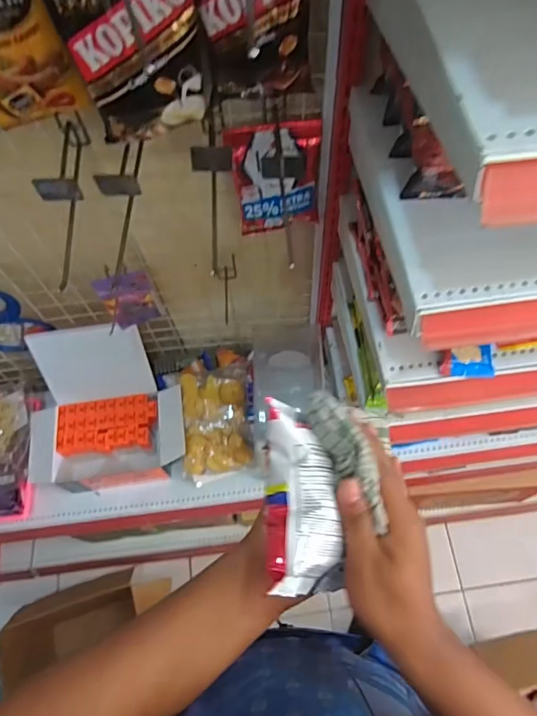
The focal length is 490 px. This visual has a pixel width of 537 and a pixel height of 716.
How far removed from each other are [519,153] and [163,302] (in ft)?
2.868

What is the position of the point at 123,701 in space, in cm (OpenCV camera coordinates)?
(-10.4, 24.8, 35.4)

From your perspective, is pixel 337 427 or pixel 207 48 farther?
pixel 207 48

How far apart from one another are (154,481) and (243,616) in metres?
0.863

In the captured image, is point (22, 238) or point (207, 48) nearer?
point (207, 48)

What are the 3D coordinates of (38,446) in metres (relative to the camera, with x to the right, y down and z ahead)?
(-0.534, 0.208, 1.172)

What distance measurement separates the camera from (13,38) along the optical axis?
1.770 ft

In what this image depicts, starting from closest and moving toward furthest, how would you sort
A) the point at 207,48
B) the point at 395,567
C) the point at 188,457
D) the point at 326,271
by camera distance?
the point at 395,567 < the point at 207,48 < the point at 326,271 < the point at 188,457

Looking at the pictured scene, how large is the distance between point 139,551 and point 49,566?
24.7 centimetres

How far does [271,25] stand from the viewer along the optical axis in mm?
541

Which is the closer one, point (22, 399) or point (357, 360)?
point (357, 360)

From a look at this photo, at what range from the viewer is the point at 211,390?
1152mm

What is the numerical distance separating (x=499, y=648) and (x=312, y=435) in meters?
0.995

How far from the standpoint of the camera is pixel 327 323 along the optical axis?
1.088 meters

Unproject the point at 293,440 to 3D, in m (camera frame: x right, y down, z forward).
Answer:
(0.019, 0.062, 0.368)

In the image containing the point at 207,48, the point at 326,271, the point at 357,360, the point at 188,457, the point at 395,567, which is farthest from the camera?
the point at 188,457

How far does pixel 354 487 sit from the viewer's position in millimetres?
352

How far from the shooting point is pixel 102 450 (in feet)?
3.824

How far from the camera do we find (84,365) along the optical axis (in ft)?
3.799

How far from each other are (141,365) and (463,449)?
0.739 meters

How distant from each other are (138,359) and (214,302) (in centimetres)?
22.1

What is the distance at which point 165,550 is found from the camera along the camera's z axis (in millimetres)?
1515

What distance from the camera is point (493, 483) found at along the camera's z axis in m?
1.242
